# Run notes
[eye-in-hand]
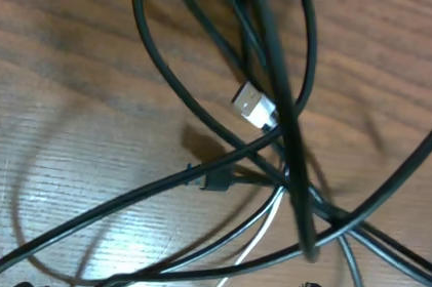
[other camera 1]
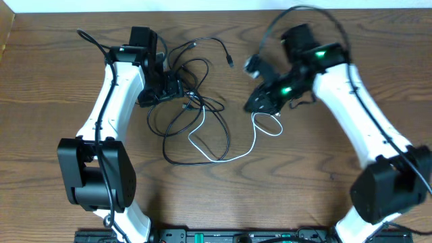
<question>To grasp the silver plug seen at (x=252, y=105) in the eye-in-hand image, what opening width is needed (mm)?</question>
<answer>around 16 mm</answer>
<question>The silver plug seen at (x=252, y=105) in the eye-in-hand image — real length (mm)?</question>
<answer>around 29 mm</answer>
